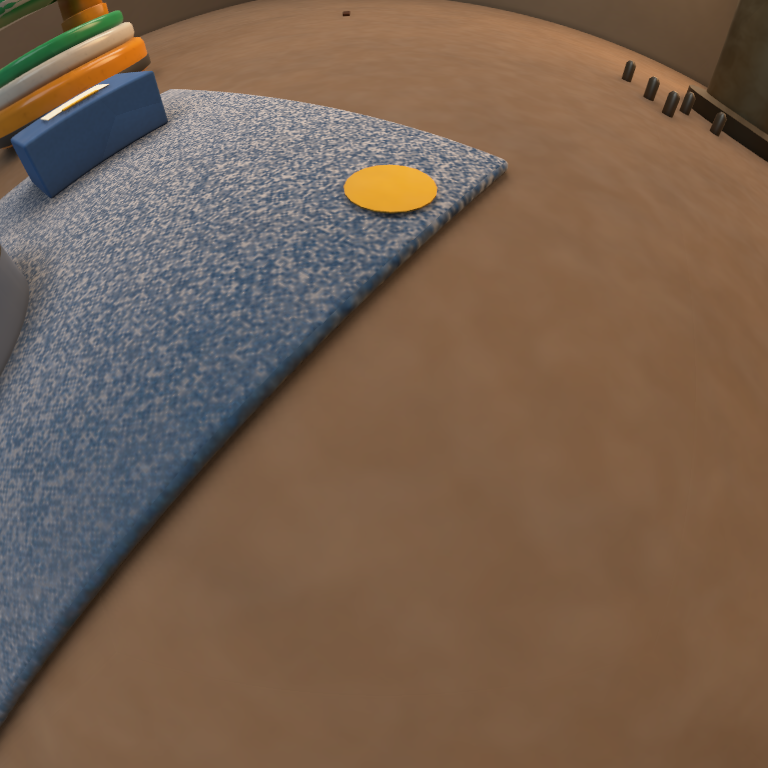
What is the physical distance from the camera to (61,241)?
26.2 cm

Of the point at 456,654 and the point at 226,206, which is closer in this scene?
the point at 456,654

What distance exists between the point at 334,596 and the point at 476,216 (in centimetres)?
27.1

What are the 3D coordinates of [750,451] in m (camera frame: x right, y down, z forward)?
(0.245, 0.045, 0.182)

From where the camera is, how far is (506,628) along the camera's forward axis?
0.145 m

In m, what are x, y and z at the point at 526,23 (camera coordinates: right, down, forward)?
(0.561, -1.419, 1.030)

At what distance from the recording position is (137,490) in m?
0.159

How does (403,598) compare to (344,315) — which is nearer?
(403,598)

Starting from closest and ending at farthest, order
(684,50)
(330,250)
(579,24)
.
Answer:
(330,250)
(684,50)
(579,24)

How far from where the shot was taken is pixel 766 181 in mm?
443

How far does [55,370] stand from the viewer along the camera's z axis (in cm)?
19.3

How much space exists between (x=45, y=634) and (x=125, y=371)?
0.502 feet

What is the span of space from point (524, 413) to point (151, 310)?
0.743 ft

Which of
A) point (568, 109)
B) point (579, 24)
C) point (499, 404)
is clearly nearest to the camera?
point (499, 404)

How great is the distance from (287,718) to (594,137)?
617 mm

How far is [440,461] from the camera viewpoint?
185 millimetres

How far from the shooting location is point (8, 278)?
0.651 ft

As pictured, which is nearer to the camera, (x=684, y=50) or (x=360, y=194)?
(x=360, y=194)

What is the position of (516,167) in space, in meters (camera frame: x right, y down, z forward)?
(0.127, -0.207, 0.327)

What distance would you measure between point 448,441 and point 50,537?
215 mm

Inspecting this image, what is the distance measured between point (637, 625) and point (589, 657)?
30 mm

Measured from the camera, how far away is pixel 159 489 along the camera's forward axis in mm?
161

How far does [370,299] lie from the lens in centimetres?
23.5
